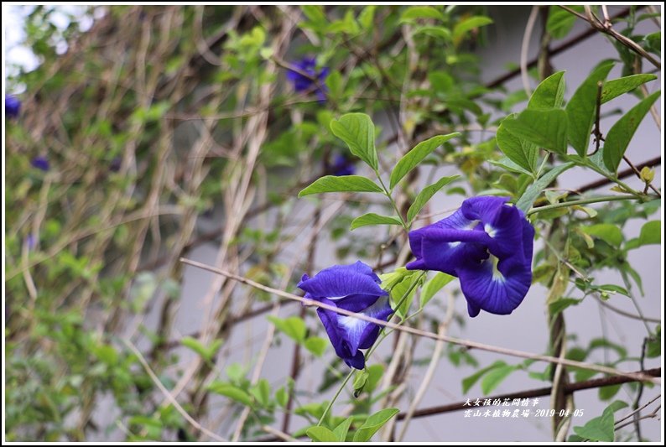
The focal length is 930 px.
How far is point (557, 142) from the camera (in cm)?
38.5
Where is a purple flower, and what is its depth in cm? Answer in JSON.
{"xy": [481, 253], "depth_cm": 38.5}
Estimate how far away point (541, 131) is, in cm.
38.3
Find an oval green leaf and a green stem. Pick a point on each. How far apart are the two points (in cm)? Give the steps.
Oval green leaf: at (340, 184), depth ≈ 43.6 cm
Green stem: at (369, 350), depth ≈ 42.3 cm
Difference in the image plane ≈ 7.6 cm
Depth difference = 43.6 - 42.3 = 1.3 cm
Distance = √(difference in the image plane² + depth difference²) = √(7.6² + 1.3²) = 7.7 cm
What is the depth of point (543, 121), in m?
0.379
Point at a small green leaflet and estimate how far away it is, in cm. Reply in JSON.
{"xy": [585, 109], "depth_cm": 38.7}
